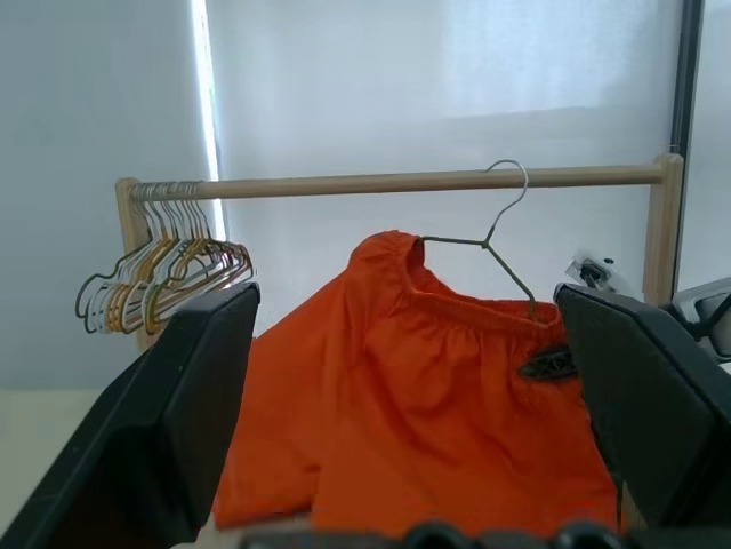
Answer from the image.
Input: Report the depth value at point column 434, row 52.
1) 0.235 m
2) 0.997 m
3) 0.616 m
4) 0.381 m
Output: 2
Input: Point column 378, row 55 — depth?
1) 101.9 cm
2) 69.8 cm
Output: 1
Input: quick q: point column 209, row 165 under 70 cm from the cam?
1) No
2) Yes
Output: 1
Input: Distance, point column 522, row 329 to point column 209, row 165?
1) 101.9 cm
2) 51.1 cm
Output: 1
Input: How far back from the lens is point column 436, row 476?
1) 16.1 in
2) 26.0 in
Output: 1
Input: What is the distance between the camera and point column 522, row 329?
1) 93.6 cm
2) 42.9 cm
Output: 2
